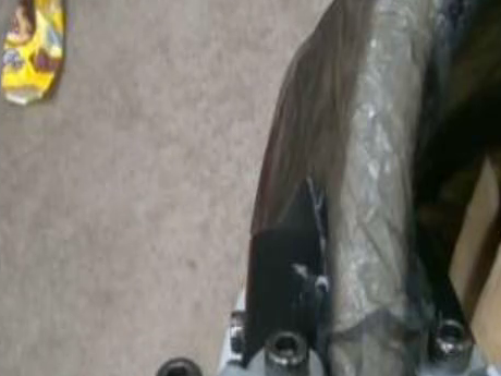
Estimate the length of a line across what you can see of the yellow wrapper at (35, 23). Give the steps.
Physical span: about 6.6 cm
Opposite edges: (11, 22), (64, 26)
Span in pixels = sqrt((64 - 11)^2 + (26 - 22)^2) = 53 px
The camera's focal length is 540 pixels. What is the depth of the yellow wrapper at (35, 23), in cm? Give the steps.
Depth = focal length * physical span / span in pixels = 540 * 6.6 / 53 = 67.2 cm
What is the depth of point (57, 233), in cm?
59.6
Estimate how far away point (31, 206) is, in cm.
61.3
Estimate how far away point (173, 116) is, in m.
0.673
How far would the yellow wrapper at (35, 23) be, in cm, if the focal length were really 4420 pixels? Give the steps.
Depth = focal length * physical span / span in pixels = 4420 * 6.6 / 53 = 550.4 cm
